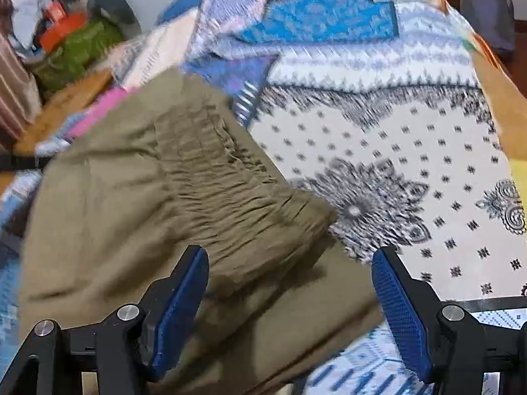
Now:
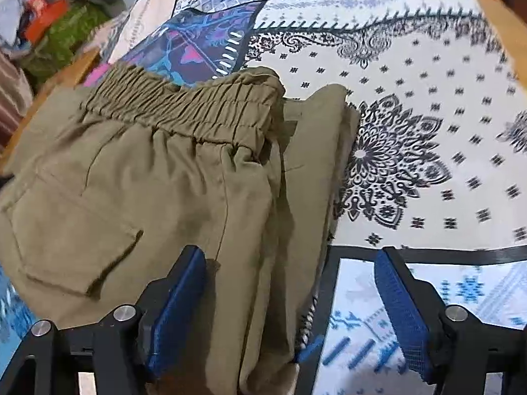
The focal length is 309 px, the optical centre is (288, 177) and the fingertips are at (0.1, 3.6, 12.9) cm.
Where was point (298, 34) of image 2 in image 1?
[308, 92]
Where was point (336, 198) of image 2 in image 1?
[330, 247]
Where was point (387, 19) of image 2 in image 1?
[390, 85]
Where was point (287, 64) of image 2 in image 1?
[296, 122]
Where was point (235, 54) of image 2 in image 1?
[250, 106]
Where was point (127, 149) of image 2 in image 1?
[139, 181]
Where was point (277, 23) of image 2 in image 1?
[289, 78]
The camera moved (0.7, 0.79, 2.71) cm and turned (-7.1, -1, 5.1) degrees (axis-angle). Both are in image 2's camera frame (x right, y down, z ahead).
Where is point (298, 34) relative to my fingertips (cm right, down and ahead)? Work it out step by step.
Match in image 1: (308, 92)
Lens distortion: too large to triangulate
Estimated depth ≈ 26.2 cm
Right of the camera ≈ 0.9 cm
Down from the camera ≈ -13.2 cm
Offset = (right, down, depth) - fingertips = (0.9, -13.2, 26.2) - (0.1, 3.6, 12.9) = (0.8, -16.8, 13.3) cm
Would closing now pinch that exact spot? no
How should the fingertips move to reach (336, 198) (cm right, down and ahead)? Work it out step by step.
Match in image 1: (330, 247)
Lens distortion: small
Without the rotation = (330, 247) rotated by (7.1, 1, -5.1) degrees = (339, 204)
Parallax in y = 204 - 198 = 6 px, too small to triangulate
Estimated depth ≈ 16.1 cm
Right of the camera = (x - centre x) * depth / focal length = (336 - 288) * 16.1 / 309 = 2.5 cm
Down from the camera = (y - centre y) * depth / focal length = (198 - 177) * 16.1 / 309 = 1.1 cm
Offset = (right, down, depth) - fingertips = (2.5, 1.1, 16.1) - (0.1, 3.6, 12.9) = (2.4, -2.5, 3.2) cm
Would closing now pinch that exact spot? no
